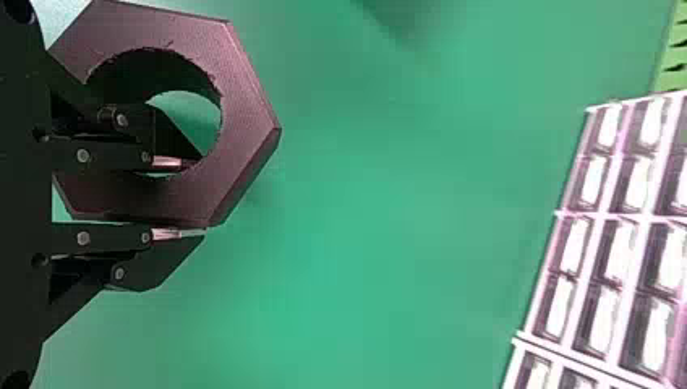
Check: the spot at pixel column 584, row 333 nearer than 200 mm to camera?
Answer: no
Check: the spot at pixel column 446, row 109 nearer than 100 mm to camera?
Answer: no
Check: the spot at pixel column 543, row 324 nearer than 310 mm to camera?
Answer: no
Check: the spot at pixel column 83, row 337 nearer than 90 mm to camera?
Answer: no
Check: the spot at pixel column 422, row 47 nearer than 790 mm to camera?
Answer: yes
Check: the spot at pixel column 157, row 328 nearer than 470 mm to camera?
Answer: yes
